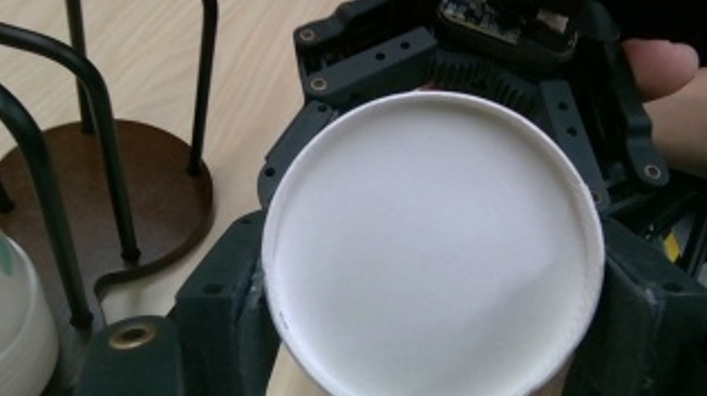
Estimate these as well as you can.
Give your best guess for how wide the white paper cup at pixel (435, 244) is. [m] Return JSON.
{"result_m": 0.055}
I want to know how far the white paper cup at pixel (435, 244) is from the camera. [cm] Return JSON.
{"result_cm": 8.2}
